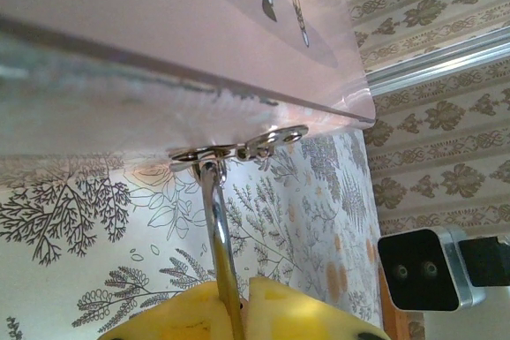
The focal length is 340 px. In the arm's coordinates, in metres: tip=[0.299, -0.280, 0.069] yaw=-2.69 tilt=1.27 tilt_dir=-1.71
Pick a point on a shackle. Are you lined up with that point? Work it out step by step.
Shackle: pixel (220, 239)
Going straight down, the gripper lands at: (107, 304)
Error right in the picture ≈ -0.026 m (measured parallel to the ground, though from here the point appears right of the landing spot)
Error up in the picture ≈ 0.007 m
Picture right, in the arm's axes = (cos(yaw), sin(yaw)) = (cos(-2.69), sin(-2.69)) = (-0.900, -0.436)
Picture up, in the arm's axes = (-sin(yaw), cos(yaw)) = (0.436, -0.900)
Move = error right · picture right + error up · picture up = -0.026 · (-0.900, -0.436) + 0.007 · (0.436, -0.900) = (0.026, 0.005) m
New position = tip + move = (0.299, -0.280) + (0.026, 0.005) = (0.325, -0.275) m
Distance to move = √(0.026² + 0.005²) = 0.026 m
Lined up (within 0.02 m)? 0.026 ≥ 0.02, so no
